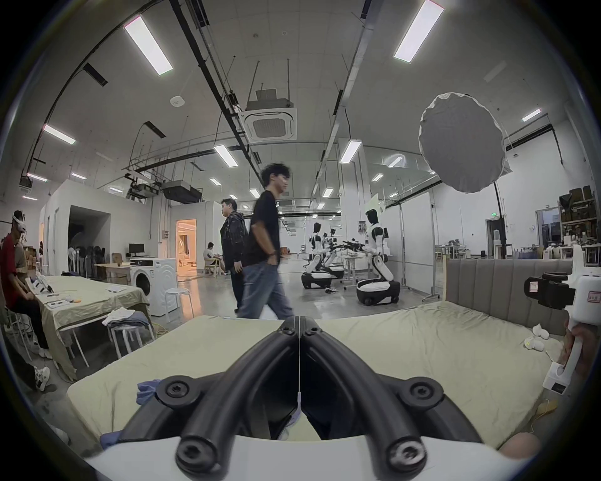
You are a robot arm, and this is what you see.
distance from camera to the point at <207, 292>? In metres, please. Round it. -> That's 3.85 metres.
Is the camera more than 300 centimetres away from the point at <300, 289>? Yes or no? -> Yes
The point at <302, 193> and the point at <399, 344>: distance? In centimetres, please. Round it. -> Best guess: 903 centimetres.
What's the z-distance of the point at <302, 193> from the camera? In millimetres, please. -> It's 9175 millimetres away.
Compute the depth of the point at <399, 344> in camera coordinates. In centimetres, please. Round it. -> About 67 centimetres.
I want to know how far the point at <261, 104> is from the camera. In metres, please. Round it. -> 2.54 metres.
